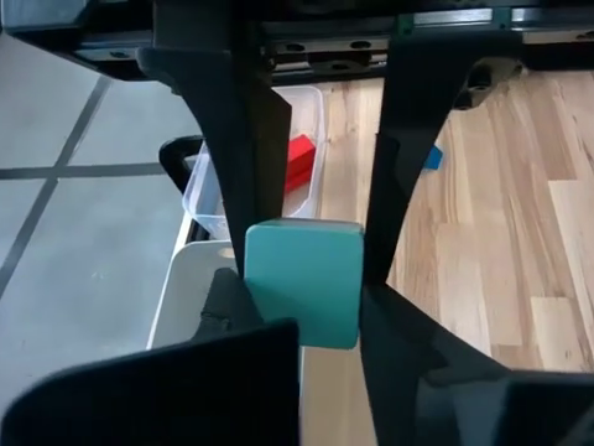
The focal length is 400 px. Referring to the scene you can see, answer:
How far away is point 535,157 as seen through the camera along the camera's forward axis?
1.577ft

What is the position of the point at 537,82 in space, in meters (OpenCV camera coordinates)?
(0.336, -0.196, 0.544)

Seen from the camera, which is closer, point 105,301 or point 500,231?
point 500,231

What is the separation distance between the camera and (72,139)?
2.09 meters

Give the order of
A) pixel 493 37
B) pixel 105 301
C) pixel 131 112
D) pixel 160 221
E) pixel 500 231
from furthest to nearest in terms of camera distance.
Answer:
pixel 131 112 > pixel 160 221 > pixel 105 301 > pixel 500 231 > pixel 493 37

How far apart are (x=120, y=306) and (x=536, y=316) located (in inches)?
57.07

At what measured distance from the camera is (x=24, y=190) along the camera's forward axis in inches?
77.09

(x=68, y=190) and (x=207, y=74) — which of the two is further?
(x=68, y=190)

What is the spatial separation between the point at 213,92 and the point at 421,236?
1.281 feet

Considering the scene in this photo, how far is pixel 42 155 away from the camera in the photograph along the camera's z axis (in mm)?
2066

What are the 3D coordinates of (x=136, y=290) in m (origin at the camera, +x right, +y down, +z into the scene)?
(-0.603, 0.255, 1.529)

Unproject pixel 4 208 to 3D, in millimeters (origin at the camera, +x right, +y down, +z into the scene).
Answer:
(-1371, -66, 1916)

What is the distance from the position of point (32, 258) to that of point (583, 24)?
2.02m

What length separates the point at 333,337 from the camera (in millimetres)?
103

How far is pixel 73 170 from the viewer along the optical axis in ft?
6.45

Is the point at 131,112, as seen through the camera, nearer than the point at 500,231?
No

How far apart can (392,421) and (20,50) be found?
336.0 cm

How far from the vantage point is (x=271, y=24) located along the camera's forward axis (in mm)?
114

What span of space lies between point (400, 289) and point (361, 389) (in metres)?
0.11

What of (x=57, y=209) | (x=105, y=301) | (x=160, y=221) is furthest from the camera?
(x=57, y=209)

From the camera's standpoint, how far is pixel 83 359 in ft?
4.67

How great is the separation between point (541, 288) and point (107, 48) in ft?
1.41

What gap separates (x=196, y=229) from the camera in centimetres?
51.2
